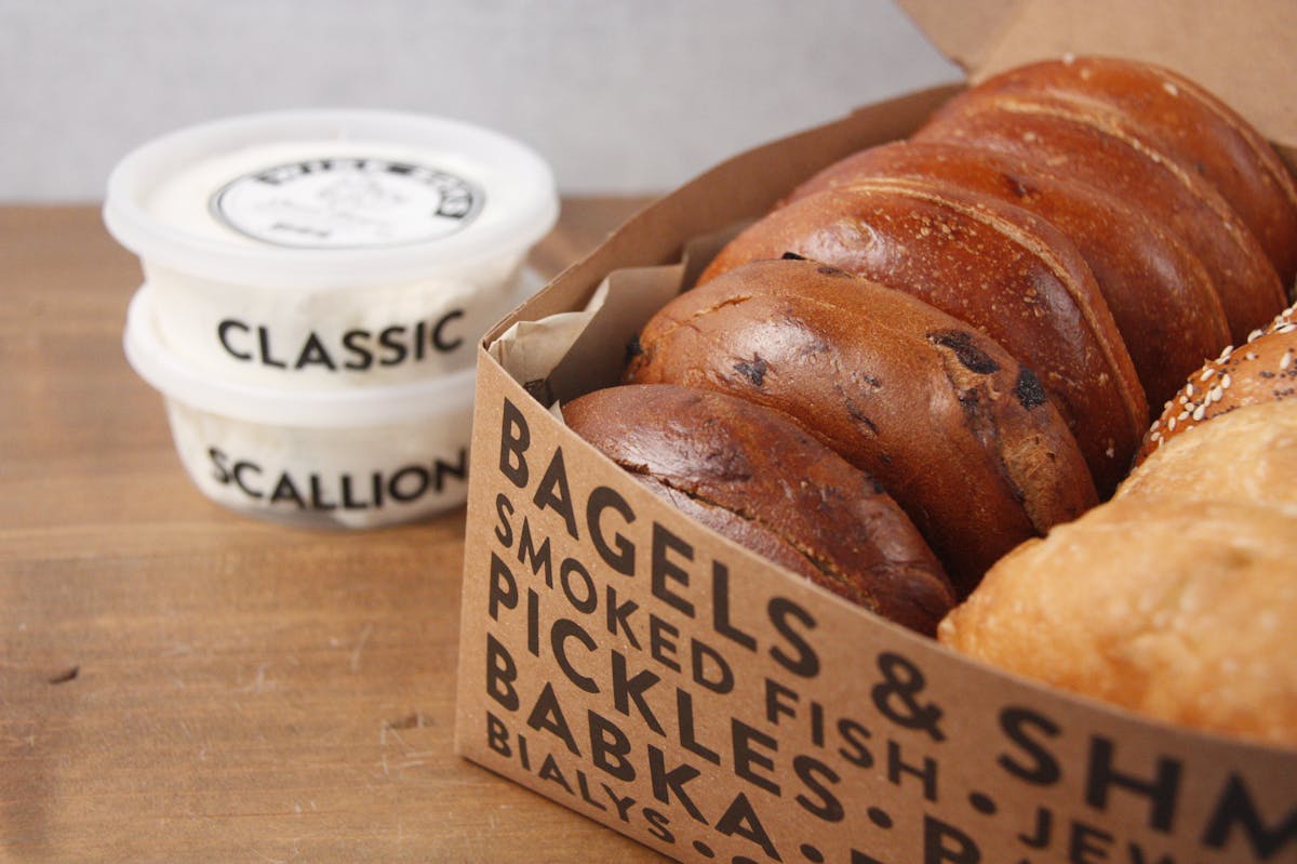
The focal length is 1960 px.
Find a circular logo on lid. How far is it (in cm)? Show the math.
Position in the image: (346, 203)
Edge pixels: (212, 207), (481, 201)
Size in the image = √((481 − 212)² + (207 − 201)²) = 269 px
Real size ≈ 7.2 cm
Depth = focal length × real size / size in the image = 1960 × 7.2 / 269 = 52.5 cm
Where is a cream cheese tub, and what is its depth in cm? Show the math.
Position in the image: (330, 242)
Edge pixels: (128, 247), (551, 223)
Size in the image = √((551 − 128)² + (247 − 223)²) = 424 px
Real size ≈ 10.9 cm
Depth = focal length × real size / size in the image = 1960 × 10.9 / 424 = 50.4 cm
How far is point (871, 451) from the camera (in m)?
0.400
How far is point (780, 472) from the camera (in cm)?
38.6
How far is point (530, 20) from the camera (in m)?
0.683
